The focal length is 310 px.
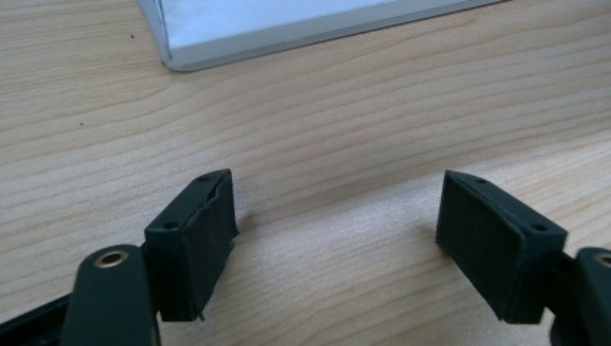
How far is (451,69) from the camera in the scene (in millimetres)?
145

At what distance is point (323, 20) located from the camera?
5.63 inches

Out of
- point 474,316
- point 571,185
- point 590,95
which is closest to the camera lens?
point 474,316

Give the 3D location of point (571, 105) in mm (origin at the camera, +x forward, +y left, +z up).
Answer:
(134, -115, 29)

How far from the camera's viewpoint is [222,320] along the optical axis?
9.5cm

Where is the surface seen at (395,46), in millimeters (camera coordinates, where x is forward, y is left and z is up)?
(153, -44, 62)

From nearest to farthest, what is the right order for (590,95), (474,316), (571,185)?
(474,316)
(571,185)
(590,95)

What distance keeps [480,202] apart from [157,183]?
0.351 ft

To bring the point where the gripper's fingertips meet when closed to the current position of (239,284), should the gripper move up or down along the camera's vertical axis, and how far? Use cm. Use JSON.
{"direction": "down", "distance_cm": 2.8}

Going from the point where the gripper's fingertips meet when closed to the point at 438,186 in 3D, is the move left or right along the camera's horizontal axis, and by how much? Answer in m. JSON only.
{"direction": "right", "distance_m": 0.040}

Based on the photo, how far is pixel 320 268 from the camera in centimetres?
10.2

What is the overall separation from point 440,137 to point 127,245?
0.115 metres

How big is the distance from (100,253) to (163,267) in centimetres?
1.3

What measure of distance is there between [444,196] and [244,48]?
0.106 metres

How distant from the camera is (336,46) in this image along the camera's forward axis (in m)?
0.153

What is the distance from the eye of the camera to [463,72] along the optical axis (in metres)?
0.144

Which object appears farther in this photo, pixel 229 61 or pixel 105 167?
pixel 229 61

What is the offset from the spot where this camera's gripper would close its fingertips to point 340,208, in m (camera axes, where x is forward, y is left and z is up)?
(-0.001, -0.003, -0.005)

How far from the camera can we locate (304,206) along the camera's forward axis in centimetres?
11.3

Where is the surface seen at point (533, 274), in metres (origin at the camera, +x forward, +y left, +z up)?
(0.063, -0.047, -0.021)

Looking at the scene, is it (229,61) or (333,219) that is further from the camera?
(229,61)

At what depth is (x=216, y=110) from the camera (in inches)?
5.29

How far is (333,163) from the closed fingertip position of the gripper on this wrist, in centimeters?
1.4

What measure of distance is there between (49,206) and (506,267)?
5.70 inches

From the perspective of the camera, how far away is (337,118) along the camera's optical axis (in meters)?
0.132

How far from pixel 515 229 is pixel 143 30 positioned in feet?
0.589
